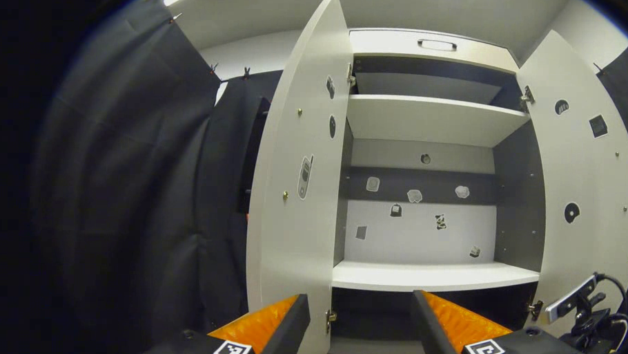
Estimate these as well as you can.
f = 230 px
* **3D distance between the point at (283, 291) and the point at (326, 180):** 20.4 cm
* **the point at (180, 113) or the point at (398, 312) in front:** the point at (398, 312)
* **depth excess of the point at (420, 146) over the point at (504, 285):** 39.1 cm
* **measured depth of the point at (435, 187):** 61.6 cm
* **the point at (283, 291) distance from lens:** 19.3 cm
